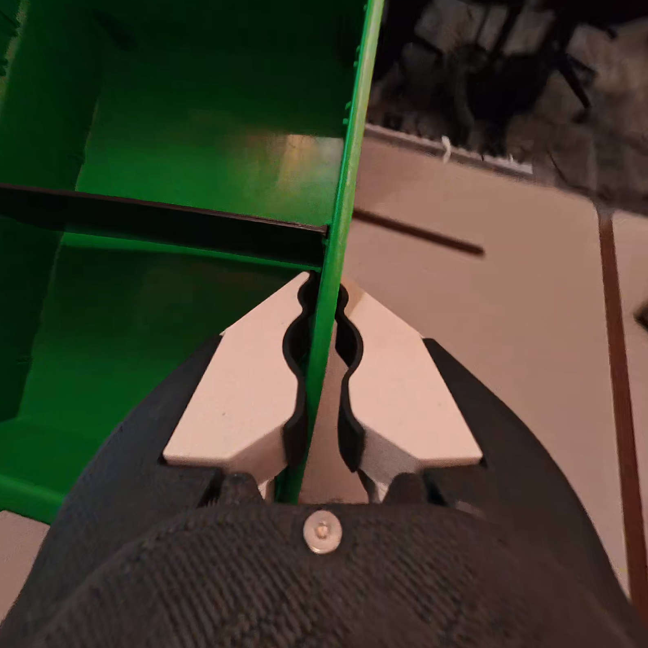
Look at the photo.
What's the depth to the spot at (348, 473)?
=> 0.312 m
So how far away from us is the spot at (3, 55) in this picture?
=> 0.168 m
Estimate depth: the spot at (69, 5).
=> 0.189 m
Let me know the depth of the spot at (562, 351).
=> 0.380 m
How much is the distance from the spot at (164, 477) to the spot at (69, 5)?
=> 0.289 m
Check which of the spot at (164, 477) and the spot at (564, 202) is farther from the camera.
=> The spot at (564, 202)
